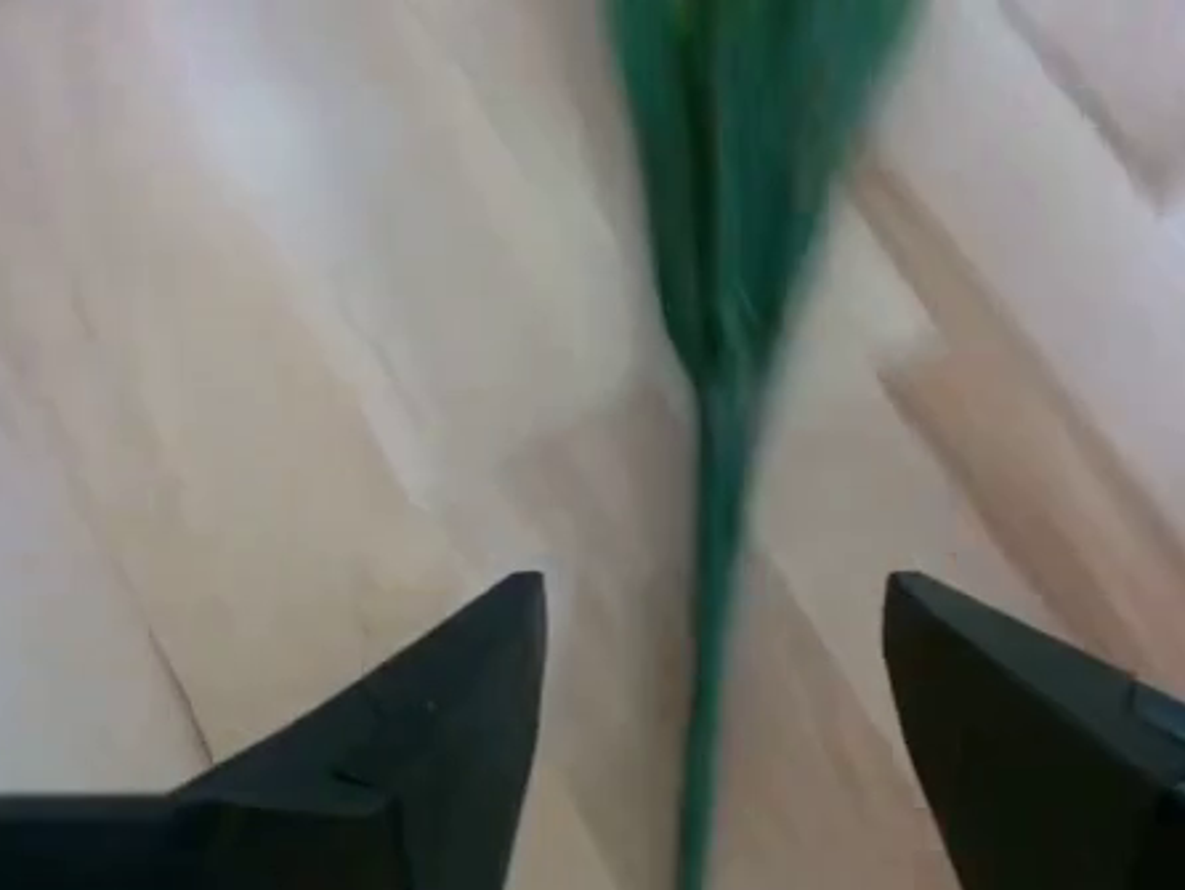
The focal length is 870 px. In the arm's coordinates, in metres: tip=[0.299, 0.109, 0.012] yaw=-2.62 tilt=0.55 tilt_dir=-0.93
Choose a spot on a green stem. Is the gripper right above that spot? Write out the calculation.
Green stem: at (713, 535)
Spot straight below the gripper: (735, 619)
Gap right in the image ~ -0.003 m
Gap up in the image ~ 0.013 m
Image right, in the arm's axes = (cos(yaw), sin(yaw)) = (cos(-2.62), sin(-2.62)) = (-0.867, -0.498)
Image up, in the arm's axes = (-sin(yaw), cos(yaw)) = (0.498, -0.867)
Move = gap right * image right + gap up * image up = -0.003 * (-0.867, -0.498) + 0.013 * (0.498, -0.867) = (0.009, -0.010) m
Target = tip + move = (0.299, 0.109) + (0.009, -0.010) = (0.308, 0.099) m
Length of the move = sqrt(0.009**2 + (-0.010)**2) = 0.013 m
Lined up (within 0.02 m)? 0.013 < 0.02, so yes
